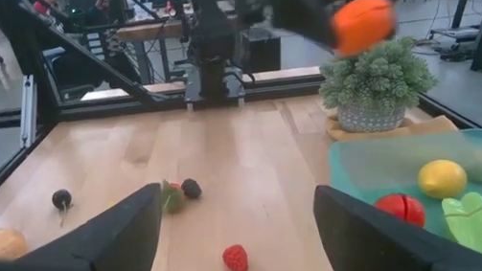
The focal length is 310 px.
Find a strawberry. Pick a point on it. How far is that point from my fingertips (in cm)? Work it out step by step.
Where the fingertips would meet: pixel (241, 203), depth ≈ 10.9 cm
Strawberry: pixel (235, 259), depth ≈ 29.6 cm
Forward = object depth - fingertip depth = 29.6 - 10.9 = 18.7 cm
Right of the fingertips ≈ 1.2 cm
Down from the fingertips ≈ 8.6 cm
Distance = sqrt(forward^2 + right^2 + down^2) = sqrt(18.7^2 + 1.2^2 + 8.6^2) = 20.6 cm
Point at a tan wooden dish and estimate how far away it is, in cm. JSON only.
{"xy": [339, 131], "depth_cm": 47.7}
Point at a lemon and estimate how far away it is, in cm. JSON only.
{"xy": [442, 177], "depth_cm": 33.1}
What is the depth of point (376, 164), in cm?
36.7
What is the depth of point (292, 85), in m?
0.678
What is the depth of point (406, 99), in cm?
40.1
